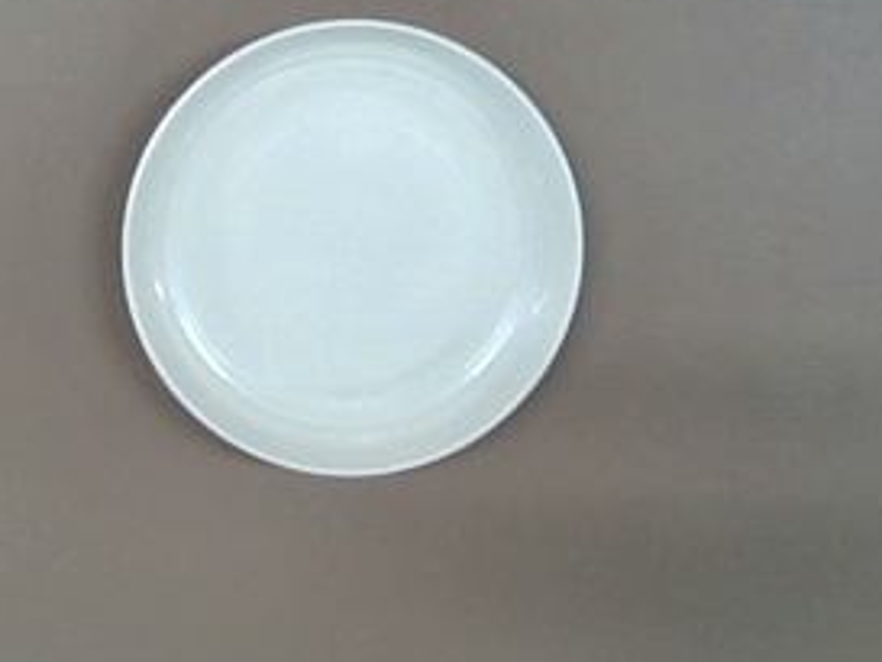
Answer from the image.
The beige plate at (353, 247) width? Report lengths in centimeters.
19.9 centimeters

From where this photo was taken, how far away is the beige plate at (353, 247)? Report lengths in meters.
0.556 meters

